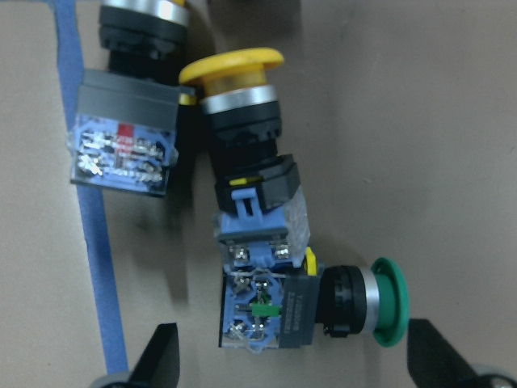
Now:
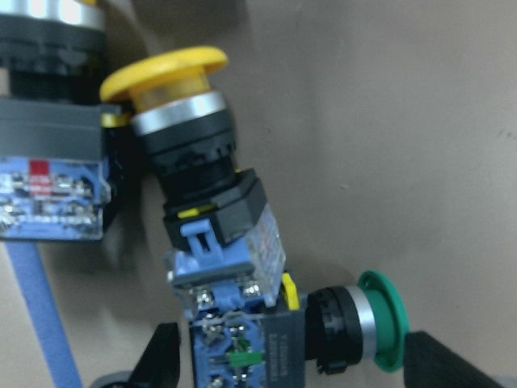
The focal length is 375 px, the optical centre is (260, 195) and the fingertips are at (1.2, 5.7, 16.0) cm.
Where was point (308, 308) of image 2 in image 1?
[323, 278]
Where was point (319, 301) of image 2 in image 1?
[333, 273]
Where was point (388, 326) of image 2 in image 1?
[390, 306]
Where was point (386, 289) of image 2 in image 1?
[394, 275]
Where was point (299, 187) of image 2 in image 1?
[328, 176]
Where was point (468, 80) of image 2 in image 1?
[485, 99]
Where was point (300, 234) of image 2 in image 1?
[323, 217]
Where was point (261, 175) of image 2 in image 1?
[297, 161]
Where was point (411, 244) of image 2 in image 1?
[421, 239]
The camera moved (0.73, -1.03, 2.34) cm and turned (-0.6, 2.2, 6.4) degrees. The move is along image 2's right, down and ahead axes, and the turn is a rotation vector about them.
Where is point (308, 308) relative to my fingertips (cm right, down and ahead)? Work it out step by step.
In image 1: (323, 278)
Lens distortion: small
With the camera's turn undone = (323, 278) rotated by (0.6, -2.2, -6.4) degrees = (317, 267)
Disparity in y = 267 − 308 = -41 px
Pixels from centre = 267 − 195 = 72 px
Depth = (focal length × move down − pixels from centre × move ahead) / disparity = (375 × (-1.03) − 72 × 2.34) / (-41) = (-386.25 − 168.48) / (-41) = -554.73 / (-41) = 13.5 cm
Right of the camera = (x − centre x) × depth / focal length = (308 − 260) × 13.5 / 375 = 1.7 cm
Down from the camera = (y − centre y) × depth / focal length = (308 − 195) × 13.5 / 375 = 4.1 cm
From the fingertips = (right, down, depth) − fingertips = (1.7, 4.1, 13.5) − (1.2, 5.7, 16.0) = (0.5, -1.6, -2.5) cm
Between the fingers? no
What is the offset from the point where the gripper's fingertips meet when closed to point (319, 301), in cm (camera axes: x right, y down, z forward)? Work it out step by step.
In image 1: (333, 273)
Lens distortion: small
With the camera's turn undone = (333, 273) rotated by (0.6, -2.2, -6.4) degrees = (326, 261)
Disparity in y = 261 − 301 = -40 px
Pixels from centre = 261 − 195 = 66 px
Depth = (focal length × move down − pixels from centre × move ahead) / disparity = (375 × (-1.03) − 66 × 2.34) / (-40) = (-386.25 − 154.44) / (-40) = -540.69 / (-40) = 13.5 cm
Right of the camera = (x − centre x) × depth / focal length = (319 − 260) × 13.5 / 375 = 2.1 cm
Down from the camera = (y − centre y) × depth / focal length = (301 − 195) × 13.5 / 375 = 3.8 cm
From the fingertips = (right, down, depth) − fingertips = (2.1, 3.8, 13.5) − (1.2, 5.7, 16.0) = (0.9, -1.9, -2.5) cm
Between the fingers? no
